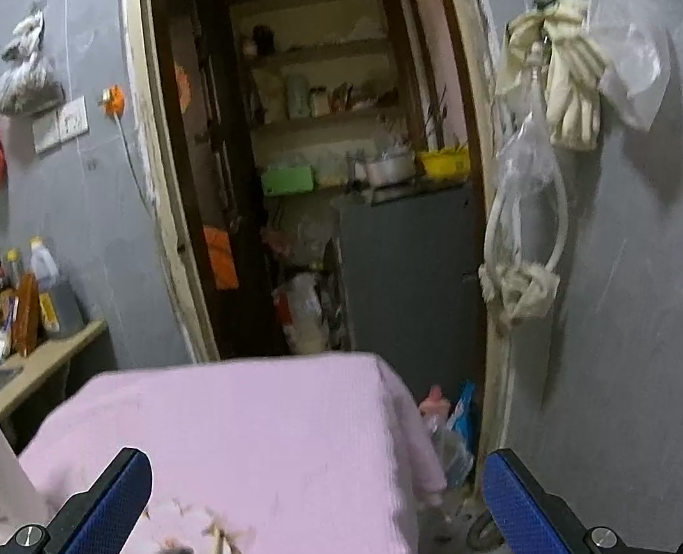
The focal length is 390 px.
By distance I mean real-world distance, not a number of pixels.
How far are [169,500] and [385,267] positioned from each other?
3.217 ft

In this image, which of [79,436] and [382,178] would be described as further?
[382,178]

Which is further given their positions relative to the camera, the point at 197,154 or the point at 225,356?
the point at 197,154

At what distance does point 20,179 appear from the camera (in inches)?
29.11

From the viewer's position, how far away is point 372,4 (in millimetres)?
1801

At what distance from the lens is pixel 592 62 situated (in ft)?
1.41

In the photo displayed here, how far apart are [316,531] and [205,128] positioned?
1592 millimetres

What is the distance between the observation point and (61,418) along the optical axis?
16.86 inches

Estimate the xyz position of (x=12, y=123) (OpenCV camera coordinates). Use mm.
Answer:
(-824, -449, 695)

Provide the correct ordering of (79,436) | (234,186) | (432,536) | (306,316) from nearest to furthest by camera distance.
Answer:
(79,436) → (432,536) → (234,186) → (306,316)

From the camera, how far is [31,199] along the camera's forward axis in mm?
757

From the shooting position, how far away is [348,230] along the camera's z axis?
1.17 m

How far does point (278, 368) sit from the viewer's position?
521mm

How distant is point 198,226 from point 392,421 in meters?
0.70

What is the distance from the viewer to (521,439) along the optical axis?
3.035 feet

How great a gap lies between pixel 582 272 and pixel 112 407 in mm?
834

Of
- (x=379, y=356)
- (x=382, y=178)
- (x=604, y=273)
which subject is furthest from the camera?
(x=382, y=178)

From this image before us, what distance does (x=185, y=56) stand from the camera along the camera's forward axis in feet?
4.34

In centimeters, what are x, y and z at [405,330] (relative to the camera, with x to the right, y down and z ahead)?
(20.9, 17.0, 127.1)

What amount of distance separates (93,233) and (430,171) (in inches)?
40.57

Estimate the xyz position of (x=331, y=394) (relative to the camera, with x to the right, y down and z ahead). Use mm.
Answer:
(-11, 140, 456)

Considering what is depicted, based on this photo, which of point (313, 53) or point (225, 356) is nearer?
point (225, 356)

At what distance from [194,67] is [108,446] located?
1.53 meters
